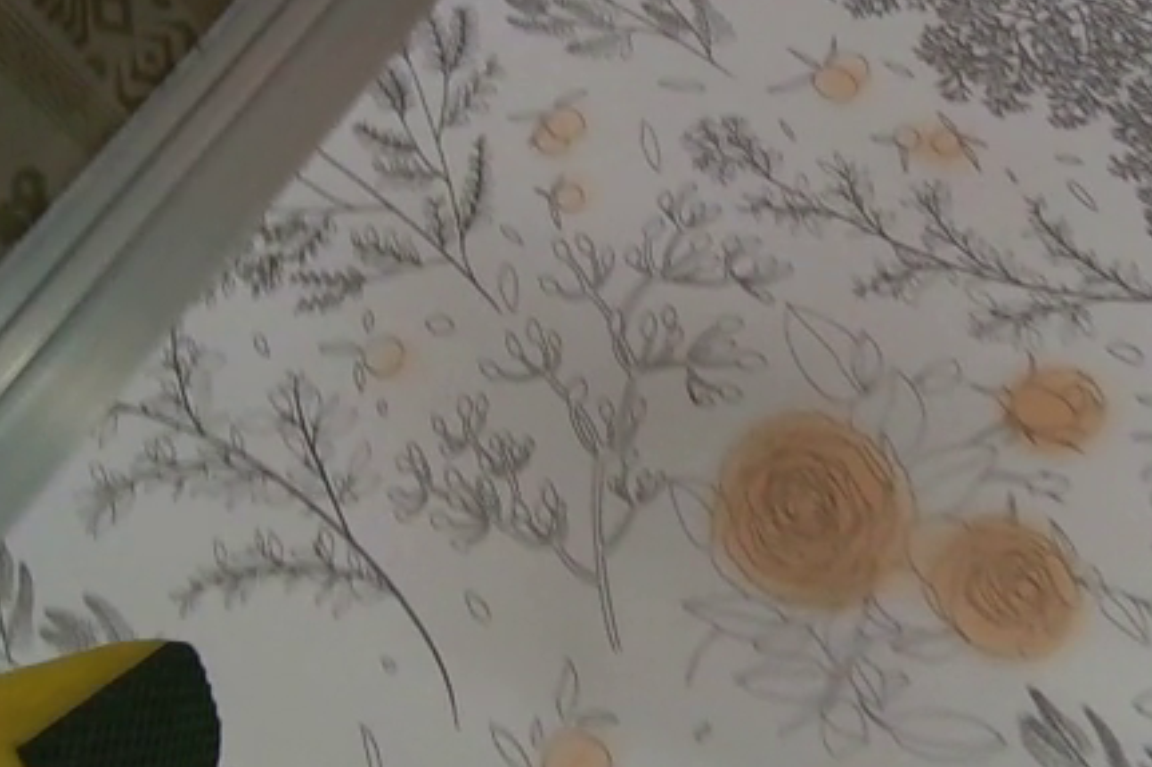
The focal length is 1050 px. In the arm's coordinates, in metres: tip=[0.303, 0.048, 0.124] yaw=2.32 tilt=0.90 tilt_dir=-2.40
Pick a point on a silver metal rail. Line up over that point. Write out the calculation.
Silver metal rail: pixel (236, 167)
Where the gripper would land: (719, 743)
Error right in the image ≈ -0.116 m
Error up in the image ≈ 0.132 m
Image right, in the arm's axes = (cos(yaw), sin(yaw)) = (cos(2.32), sin(2.32)) = (-0.681, 0.732)
Image up, in the arm's axes = (-sin(yaw), cos(yaw)) = (-0.732, -0.681)
Move = error right × image right + error up × image up = -0.116 × (-0.681, 0.732) + 0.132 × (-0.732, -0.681) = (-0.018, -0.175) m
Target = tip + move = (0.303, 0.048) + (-0.018, -0.175) = (0.285, -0.127) m
Distance to move = √((-0.018)² + (-0.175)²) = 0.176 m
Lined up before moving (within 0.02 m)? 0.176 ≥ 0.02, so no
